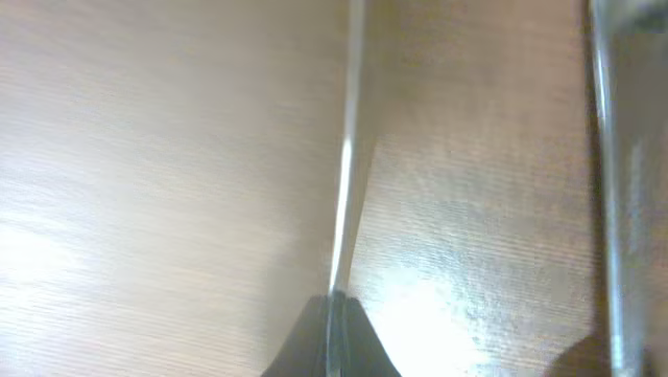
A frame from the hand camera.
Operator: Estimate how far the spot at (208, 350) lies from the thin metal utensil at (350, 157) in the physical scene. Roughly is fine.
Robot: It's about 9 cm.
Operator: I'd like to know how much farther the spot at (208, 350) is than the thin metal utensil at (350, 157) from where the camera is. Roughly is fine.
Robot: 2 cm, approximately.
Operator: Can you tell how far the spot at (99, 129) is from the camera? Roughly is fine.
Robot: Depth: 10 cm.
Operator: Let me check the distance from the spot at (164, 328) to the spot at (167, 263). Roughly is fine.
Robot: They're about 3 cm apart.
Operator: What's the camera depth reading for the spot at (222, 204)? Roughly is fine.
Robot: 11 cm, roughly.
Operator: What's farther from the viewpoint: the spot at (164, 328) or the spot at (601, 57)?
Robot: The spot at (164, 328), by depth.
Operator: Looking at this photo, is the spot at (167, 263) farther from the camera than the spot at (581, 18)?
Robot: Yes.
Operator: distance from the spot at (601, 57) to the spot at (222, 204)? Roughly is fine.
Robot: My estimate is 11 cm.
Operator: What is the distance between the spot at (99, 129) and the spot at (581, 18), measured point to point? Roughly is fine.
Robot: Looks like 14 cm.
